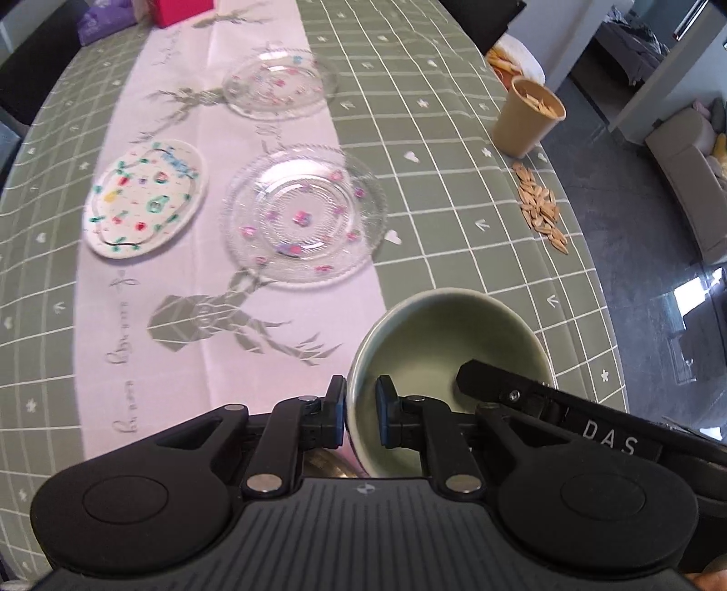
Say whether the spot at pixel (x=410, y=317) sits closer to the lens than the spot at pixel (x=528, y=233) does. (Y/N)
Y
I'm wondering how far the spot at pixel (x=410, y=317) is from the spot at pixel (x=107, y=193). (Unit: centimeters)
35 cm
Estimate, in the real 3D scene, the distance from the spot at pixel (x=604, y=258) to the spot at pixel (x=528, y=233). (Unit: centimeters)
137 cm
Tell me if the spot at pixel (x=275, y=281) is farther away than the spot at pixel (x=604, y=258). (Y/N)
N
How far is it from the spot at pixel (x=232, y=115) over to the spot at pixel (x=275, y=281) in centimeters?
22 cm
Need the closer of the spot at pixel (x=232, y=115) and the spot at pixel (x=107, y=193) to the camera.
the spot at pixel (x=107, y=193)
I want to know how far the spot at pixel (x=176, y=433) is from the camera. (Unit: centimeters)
8 cm
